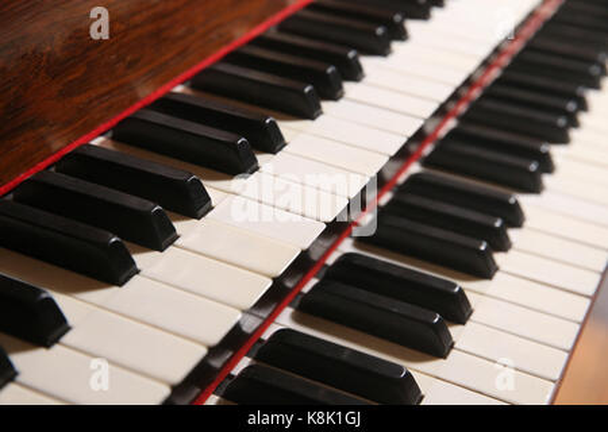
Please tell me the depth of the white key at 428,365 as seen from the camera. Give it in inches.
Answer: approximately 21.6 inches
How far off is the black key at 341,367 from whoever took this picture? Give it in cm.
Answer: approximately 52.9 centimeters
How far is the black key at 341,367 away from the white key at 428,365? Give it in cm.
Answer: approximately 4.4 centimeters
